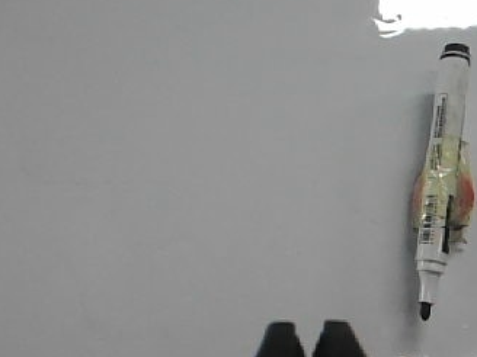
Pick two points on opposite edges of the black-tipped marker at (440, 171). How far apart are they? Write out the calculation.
Physical size ≈ 14.1 cm
Endpoints: (425, 320), (453, 44)
Size in pixels = √((453 − 425)² + (320 − 44)²) = 277 px
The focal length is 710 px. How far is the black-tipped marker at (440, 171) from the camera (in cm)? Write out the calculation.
Depth = focal length × physical size ÷ size in pixels = 710 × 14.1 ÷ 277 = 36.1 cm
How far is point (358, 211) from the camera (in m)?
0.357
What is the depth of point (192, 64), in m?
0.390
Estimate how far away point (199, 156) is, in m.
0.370
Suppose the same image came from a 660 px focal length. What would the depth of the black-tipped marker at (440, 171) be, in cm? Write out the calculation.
Depth = focal length × physical size ÷ size in pixels = 660 × 14.1 ÷ 277 = 33.6 cm
